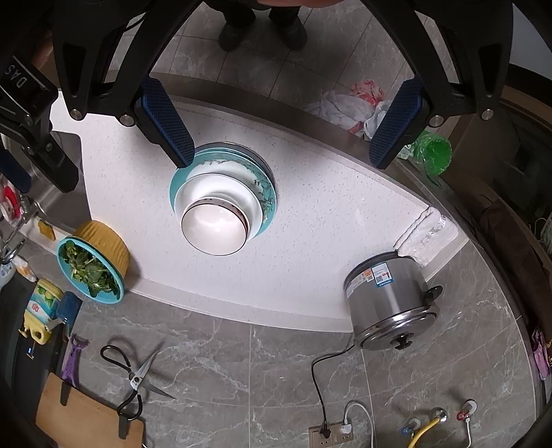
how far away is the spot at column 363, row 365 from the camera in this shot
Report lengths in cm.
69.8 cm

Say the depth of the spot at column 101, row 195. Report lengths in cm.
40.8 cm

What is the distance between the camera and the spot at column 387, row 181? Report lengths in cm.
38.7 cm

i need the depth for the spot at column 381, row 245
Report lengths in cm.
51.4 cm

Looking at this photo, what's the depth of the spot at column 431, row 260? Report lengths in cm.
53.7 cm

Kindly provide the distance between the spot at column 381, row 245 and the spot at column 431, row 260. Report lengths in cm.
21.3 cm

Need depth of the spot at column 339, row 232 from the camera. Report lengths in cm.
48.3 cm

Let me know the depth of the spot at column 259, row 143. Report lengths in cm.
34.5 cm

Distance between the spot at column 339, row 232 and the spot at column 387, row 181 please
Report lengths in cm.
16.4 cm

